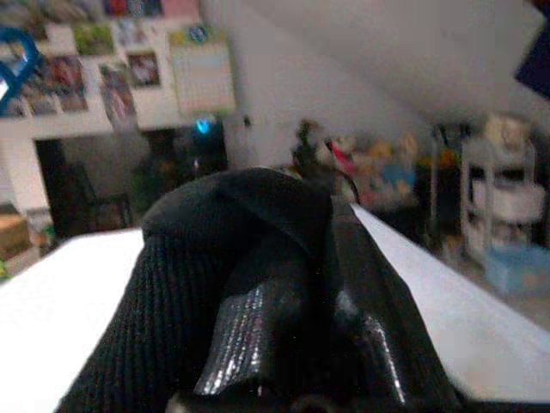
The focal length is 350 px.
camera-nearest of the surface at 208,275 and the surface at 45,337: The surface at 208,275.
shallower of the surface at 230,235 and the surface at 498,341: The surface at 230,235.
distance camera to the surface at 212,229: 72 mm.
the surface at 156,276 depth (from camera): 67 mm.
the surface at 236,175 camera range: 76 mm.
